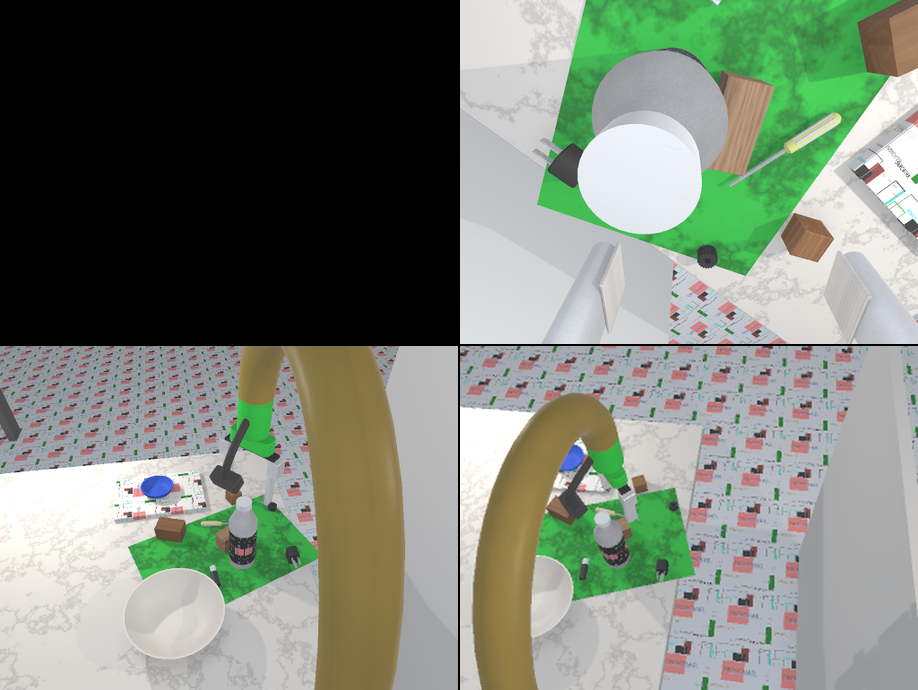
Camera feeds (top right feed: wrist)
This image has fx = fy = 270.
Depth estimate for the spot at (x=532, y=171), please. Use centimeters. 74.2 centimeters
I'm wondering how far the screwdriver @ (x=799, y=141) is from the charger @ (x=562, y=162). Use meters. 0.197 meters
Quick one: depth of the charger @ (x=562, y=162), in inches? 8.5 inches
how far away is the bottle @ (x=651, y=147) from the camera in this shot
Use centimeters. 6.1 centimeters
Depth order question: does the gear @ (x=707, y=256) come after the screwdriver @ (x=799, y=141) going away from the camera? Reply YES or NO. YES
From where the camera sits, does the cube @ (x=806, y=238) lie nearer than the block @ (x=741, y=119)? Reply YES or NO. NO
